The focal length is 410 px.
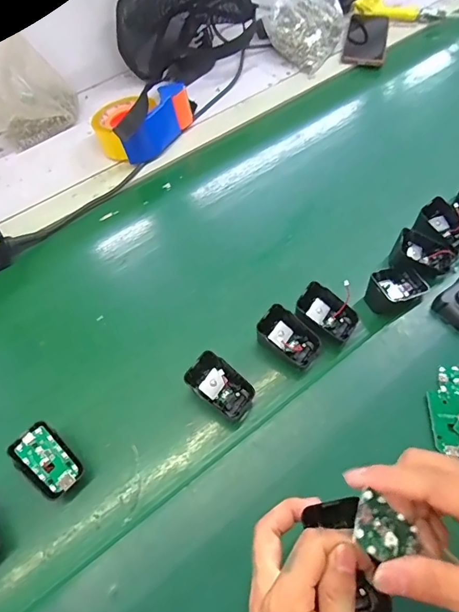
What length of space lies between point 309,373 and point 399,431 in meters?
0.10

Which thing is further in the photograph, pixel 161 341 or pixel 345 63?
pixel 345 63

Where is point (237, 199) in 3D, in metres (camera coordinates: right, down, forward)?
(0.011, -0.156, 0.604)

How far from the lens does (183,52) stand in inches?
30.84

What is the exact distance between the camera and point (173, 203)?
2.001 feet

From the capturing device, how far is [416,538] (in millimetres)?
263

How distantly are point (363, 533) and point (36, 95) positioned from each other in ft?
2.39

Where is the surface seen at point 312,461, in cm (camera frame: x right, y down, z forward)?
(8.0, 15.2, 41.0)

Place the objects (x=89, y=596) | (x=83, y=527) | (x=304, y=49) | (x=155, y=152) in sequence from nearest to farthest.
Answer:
(x=89, y=596)
(x=83, y=527)
(x=155, y=152)
(x=304, y=49)

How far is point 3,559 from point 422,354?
18.17 inches

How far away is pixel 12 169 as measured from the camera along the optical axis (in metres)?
0.67

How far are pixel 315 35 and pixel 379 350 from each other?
60.4cm

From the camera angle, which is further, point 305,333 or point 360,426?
point 305,333

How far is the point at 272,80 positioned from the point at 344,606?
0.78m

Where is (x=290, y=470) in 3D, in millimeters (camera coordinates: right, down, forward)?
(59, 158, 405)

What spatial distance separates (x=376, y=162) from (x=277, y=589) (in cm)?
107.8

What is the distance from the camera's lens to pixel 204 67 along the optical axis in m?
0.79

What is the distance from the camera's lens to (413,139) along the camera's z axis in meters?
1.03

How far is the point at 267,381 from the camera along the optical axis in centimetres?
46.2

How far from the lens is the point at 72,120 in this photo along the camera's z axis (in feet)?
2.33

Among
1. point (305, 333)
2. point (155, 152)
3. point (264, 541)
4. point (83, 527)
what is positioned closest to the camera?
point (264, 541)

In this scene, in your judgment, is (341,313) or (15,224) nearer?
(341,313)

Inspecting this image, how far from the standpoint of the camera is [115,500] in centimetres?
40.1
